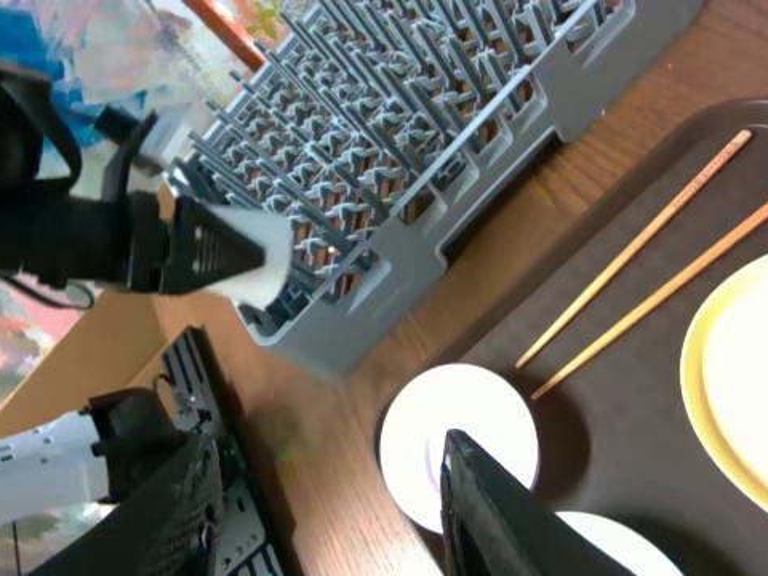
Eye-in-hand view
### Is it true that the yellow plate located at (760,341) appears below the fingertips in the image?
No.

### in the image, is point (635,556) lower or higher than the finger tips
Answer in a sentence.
In the image, point (635,556) appears lower than the finger tips.

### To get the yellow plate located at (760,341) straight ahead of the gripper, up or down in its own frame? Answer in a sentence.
Shift down.

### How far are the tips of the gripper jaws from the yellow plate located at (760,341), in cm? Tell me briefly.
Close to 36.0cm.

